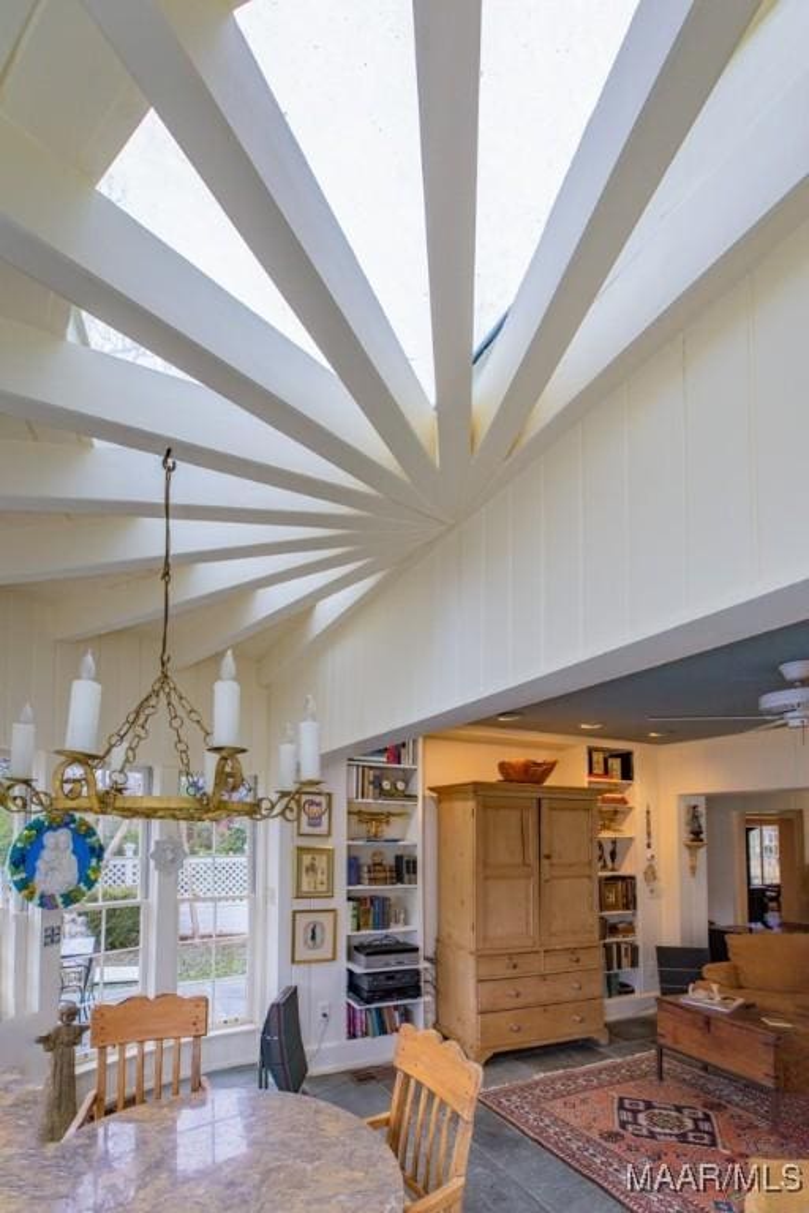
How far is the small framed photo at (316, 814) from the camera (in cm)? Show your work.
Endpoints: (314, 791), (314, 837)
True span ≈ 30.5 cm
Span in pixels = 837 - 791 = 46 px
Focal length ≈ 810 px
Distance from the camera = focal length · true span / span in pixels = 810 · 30.5 / 46 = 537.1 cm
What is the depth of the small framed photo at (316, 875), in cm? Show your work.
Endpoints: (314, 846), (314, 899)
True span ≈ 34.5 cm
Span in pixels = 899 - 846 = 53 px
Distance from the camera = focal length · true span / span in pixels = 810 · 34.5 / 53 = 527.3 cm
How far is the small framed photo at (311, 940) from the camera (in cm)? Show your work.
Endpoints: (313, 909), (313, 965)
True span ≈ 36.2 cm
Span in pixels = 965 - 909 = 56 px
Distance from the camera = focal length · true span / span in pixels = 810 · 36.2 / 56 = 523.6 cm
